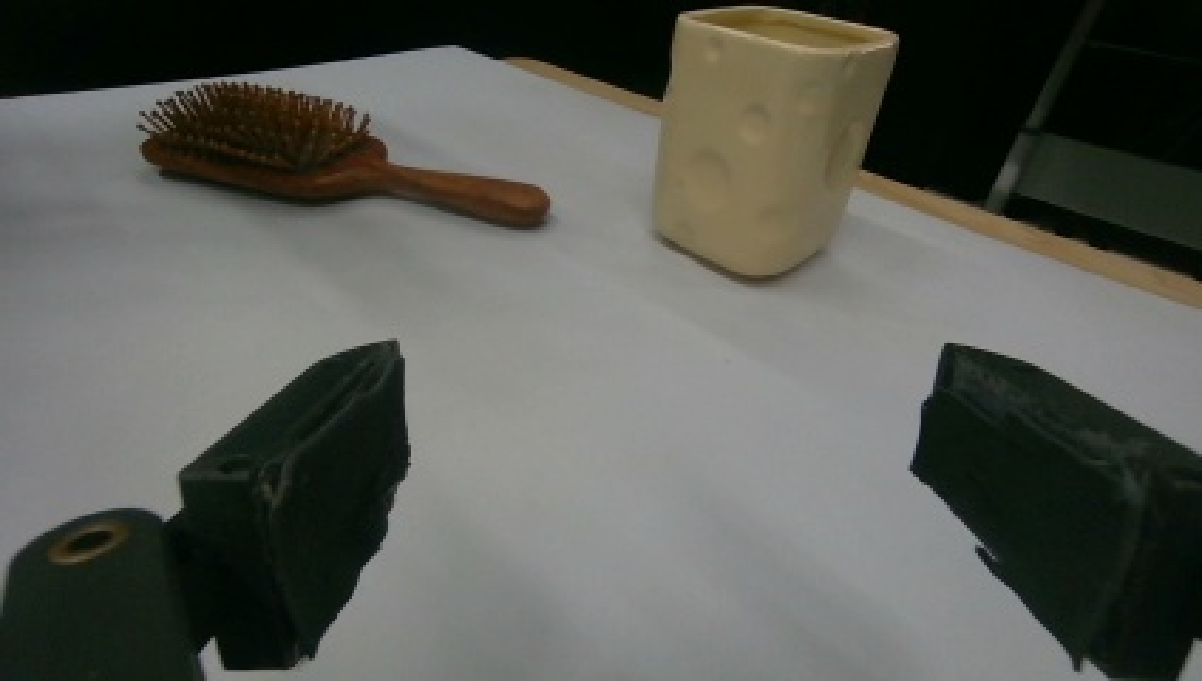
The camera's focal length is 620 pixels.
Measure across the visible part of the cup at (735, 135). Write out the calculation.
Actual size: about 9.8 cm
Opposite edges: (661, 120), (860, 162)
Size in pixels = sqrt((860 - 661)^2 + (162 - 120)^2) = 203 px
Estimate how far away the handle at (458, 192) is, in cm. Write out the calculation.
Actual size: about 9.8 cm
Opposite edges: (379, 176), (546, 210)
Size in pixels = sqrt((546 - 379)^2 + (210 - 176)^2) = 170 px
Distance from the camera = focal length * actual size / size in pixels = 620 * 9.8 / 170 = 35.7 cm
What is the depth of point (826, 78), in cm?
24.5
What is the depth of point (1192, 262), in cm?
137.2
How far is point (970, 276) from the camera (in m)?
0.334
